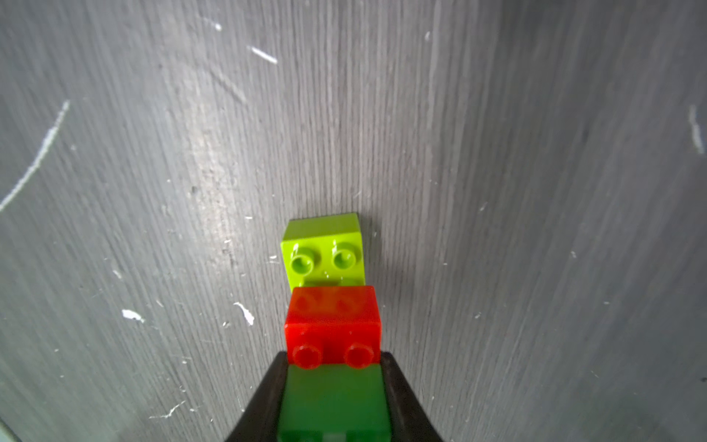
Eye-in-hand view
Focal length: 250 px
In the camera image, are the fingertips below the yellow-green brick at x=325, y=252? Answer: yes
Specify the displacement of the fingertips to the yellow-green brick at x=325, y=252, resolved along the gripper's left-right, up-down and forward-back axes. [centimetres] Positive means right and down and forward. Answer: -1, -4, +2
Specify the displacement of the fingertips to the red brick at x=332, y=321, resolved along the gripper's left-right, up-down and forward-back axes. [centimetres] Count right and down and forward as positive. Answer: +0, -3, -1
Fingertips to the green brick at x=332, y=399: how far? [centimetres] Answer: 2
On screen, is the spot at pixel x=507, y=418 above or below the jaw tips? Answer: below
